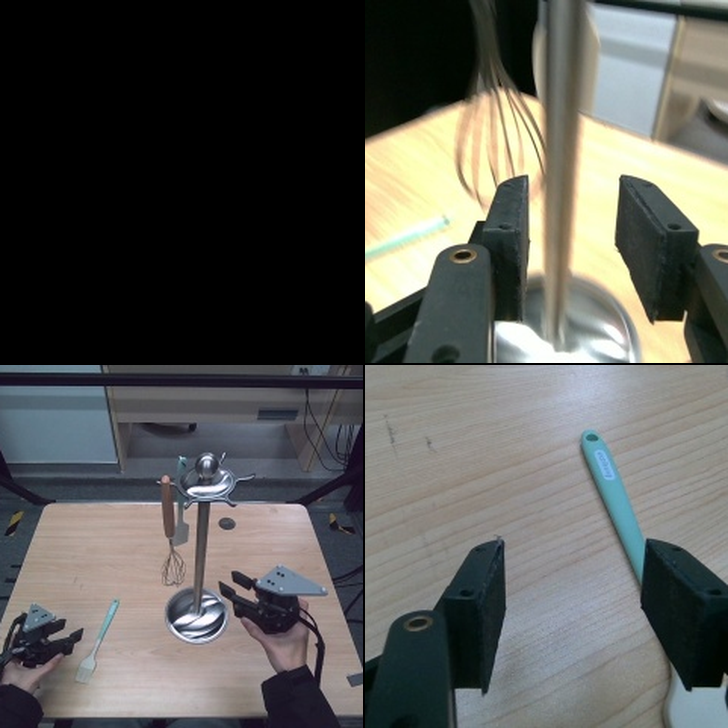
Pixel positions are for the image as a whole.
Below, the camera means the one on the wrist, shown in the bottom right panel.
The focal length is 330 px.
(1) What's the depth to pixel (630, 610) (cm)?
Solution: 15.6 cm
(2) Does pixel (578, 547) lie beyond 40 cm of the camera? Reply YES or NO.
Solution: NO
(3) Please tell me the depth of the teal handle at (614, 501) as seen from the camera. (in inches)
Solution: 7.1 in
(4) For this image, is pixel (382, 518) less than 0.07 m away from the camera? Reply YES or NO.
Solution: NO
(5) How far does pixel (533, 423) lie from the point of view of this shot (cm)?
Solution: 22.0 cm
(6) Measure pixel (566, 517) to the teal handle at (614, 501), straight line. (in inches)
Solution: 1.1 in
